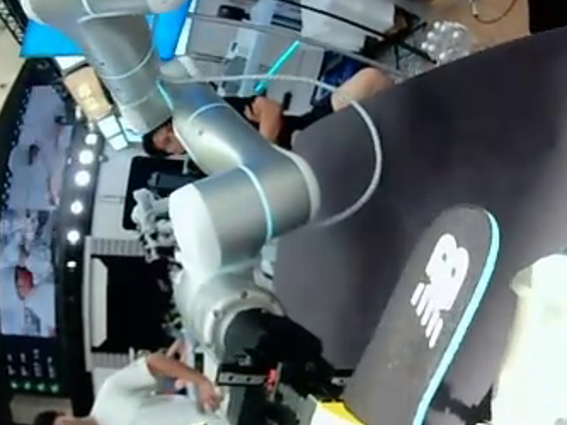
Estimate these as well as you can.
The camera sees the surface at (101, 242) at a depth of 499.0cm.
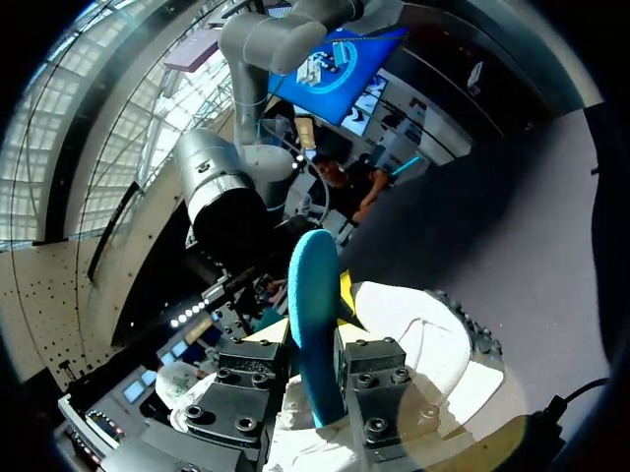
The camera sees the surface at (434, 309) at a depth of 9.7cm.
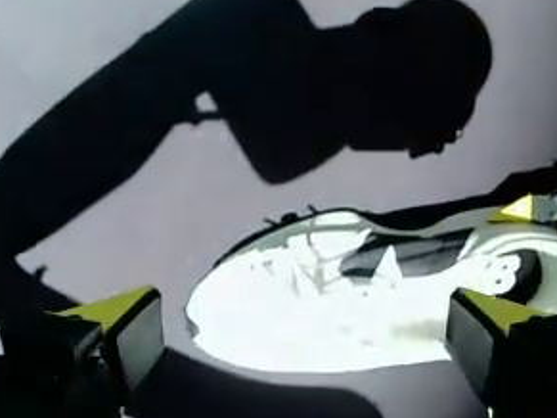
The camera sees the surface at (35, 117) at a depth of 32.7cm.
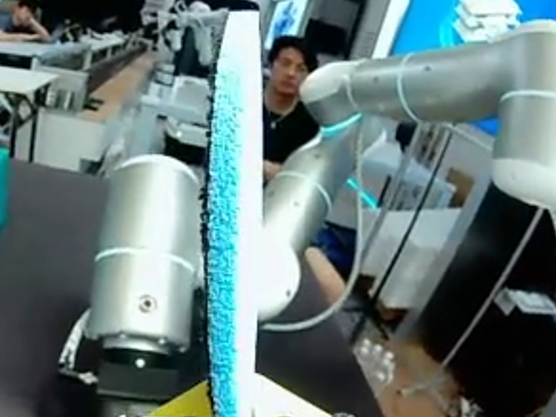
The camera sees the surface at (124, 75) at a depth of 387.7cm.
